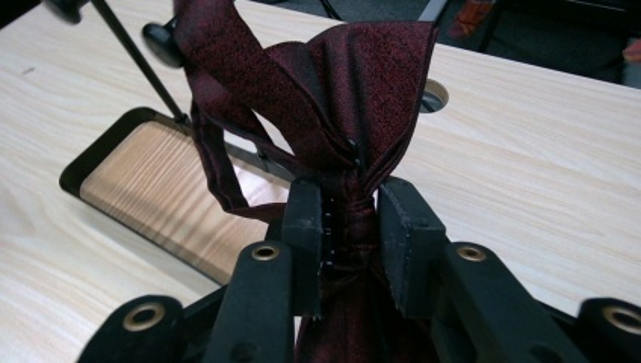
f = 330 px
(1) Depth of the surface at [76, 347] from the viewer (cm)?
Solution: 22.7 centimetres
(2) How far away from the viewer does the surface at [135, 68] sit (cm)?
Solution: 38.0 centimetres
(3) Is the surface at [478, 148] at a shallower depth than the surface at [34, 73]? Write 1 for yes and 0 for no.
Solution: 1
(4) Estimate the distance between the camera and the surface at [71, 117]. Report lengths in cm.
Solution: 34.5 centimetres
(5) The surface at [76, 347] to the surface at [71, 117], how far (cm)?
Solution: 23.7 centimetres
(6) If you stretched a string from the surface at [49, 147] straight to the surface at [478, 148], how long would it be (cm)?
Solution: 41.2 centimetres
(7) From the camera's point of view, how much farther is the surface at [49, 147] than the surface at [573, 209] (cm)?
Solution: 7.0 centimetres
(8) Find the real distance, not the image one, between the surface at [573, 209] and the surface at [135, 68]. Report lengths in cm.
Solution: 45.8 centimetres
